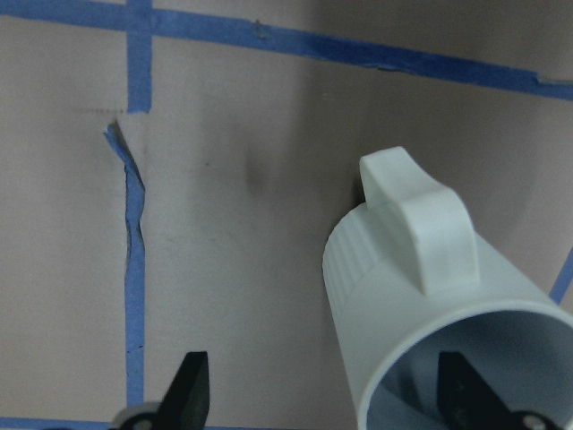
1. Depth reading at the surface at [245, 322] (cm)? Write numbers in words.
twenty-three centimetres
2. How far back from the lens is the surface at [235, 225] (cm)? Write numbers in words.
twenty centimetres
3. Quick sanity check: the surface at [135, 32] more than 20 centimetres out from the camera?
no
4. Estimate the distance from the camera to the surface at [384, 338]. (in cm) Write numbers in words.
thirteen centimetres
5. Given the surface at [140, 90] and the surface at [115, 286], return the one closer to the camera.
the surface at [140, 90]
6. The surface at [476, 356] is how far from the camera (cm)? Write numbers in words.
eighteen centimetres
